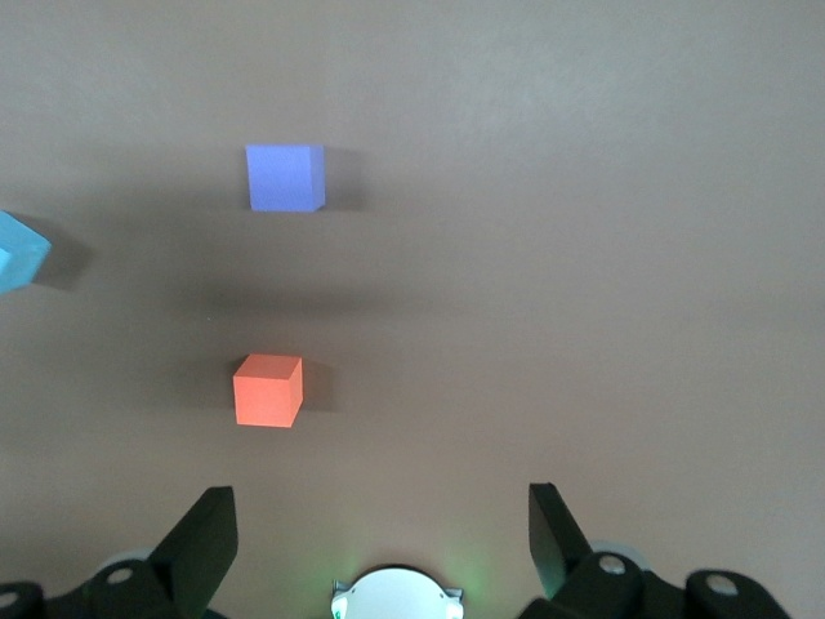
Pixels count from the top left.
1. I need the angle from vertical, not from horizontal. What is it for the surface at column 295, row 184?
Approx. 89°.
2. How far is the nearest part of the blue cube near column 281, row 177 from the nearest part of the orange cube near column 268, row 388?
Approx. 177 mm.
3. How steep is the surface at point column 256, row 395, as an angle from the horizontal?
Approx. 2°.
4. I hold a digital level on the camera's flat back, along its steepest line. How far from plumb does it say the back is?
Approx. 70°.
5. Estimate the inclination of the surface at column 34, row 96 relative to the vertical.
Approx. 90°.
